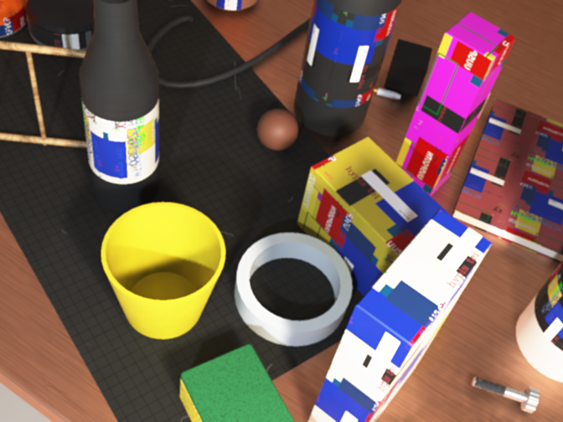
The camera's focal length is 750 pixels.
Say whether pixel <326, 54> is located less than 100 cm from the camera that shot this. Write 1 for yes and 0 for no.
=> 1
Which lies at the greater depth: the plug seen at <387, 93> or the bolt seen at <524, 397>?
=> the plug
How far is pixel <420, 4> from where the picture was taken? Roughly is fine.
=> 91 cm
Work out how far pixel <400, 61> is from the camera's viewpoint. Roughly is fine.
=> 78 cm
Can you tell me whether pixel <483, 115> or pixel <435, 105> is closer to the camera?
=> pixel <435, 105>
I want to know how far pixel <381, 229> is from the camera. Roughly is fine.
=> 58 cm
